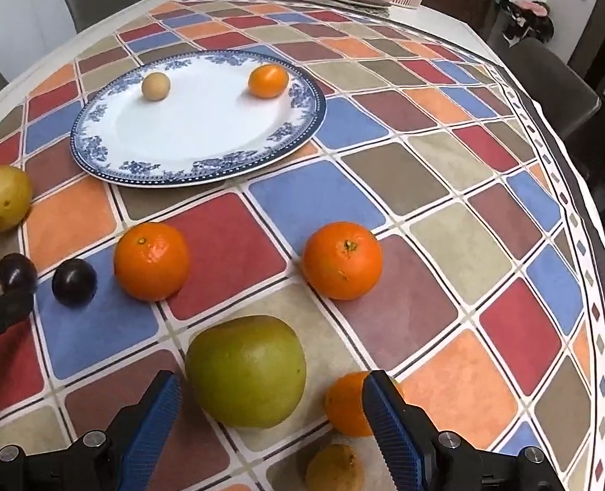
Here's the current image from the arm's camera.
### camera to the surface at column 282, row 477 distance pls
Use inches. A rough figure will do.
5 inches

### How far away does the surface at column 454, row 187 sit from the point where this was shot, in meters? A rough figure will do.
0.24 meters

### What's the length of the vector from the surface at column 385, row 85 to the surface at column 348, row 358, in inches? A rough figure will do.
12 inches

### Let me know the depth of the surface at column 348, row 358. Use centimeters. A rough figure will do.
15 centimeters

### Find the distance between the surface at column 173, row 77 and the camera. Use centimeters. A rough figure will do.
28 centimeters

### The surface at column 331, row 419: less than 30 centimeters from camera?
Yes

